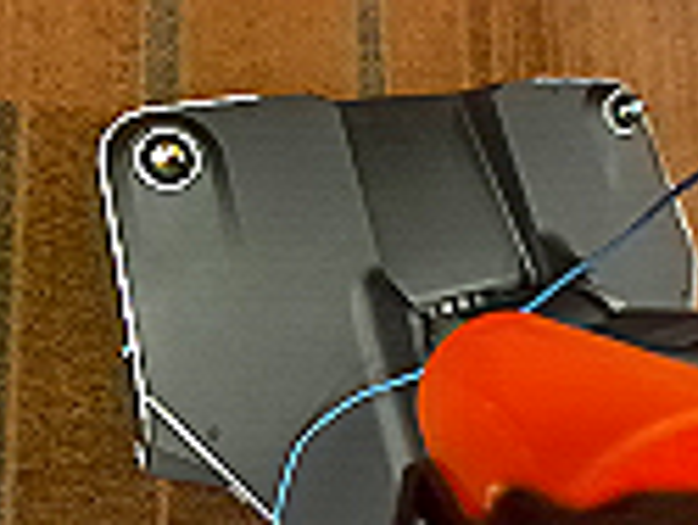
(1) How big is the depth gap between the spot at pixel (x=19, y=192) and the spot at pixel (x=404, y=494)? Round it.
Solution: 52 centimetres
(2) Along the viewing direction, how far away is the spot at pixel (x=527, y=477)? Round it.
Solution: 11 centimetres
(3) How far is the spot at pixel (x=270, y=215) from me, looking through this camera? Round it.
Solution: 46 centimetres
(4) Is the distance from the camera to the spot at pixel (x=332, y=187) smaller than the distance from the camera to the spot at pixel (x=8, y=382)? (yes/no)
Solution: yes
